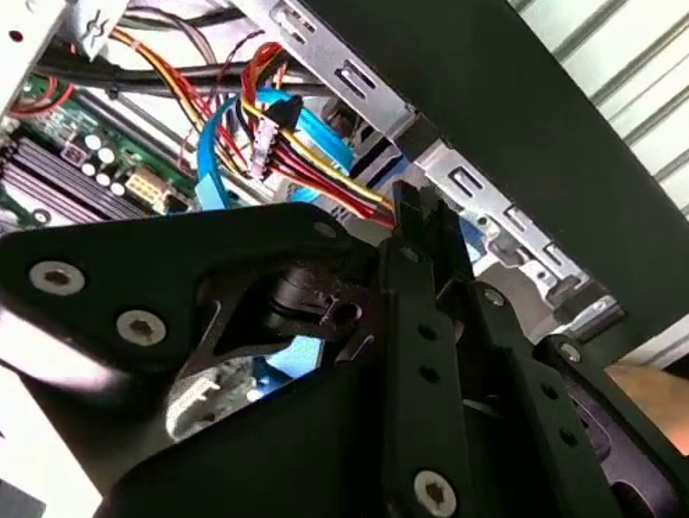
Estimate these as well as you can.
Relative to the camera, point (661,17) is deeper than point (459,45) by 16.1 cm.
Point (140,386) lies at roughly 6.9 cm from the camera.
The camera is separated from point (444,310) by 12.9 cm.
Comparing point (434,451) and point (134,116), the smaller distance from the camera belongs to point (434,451).
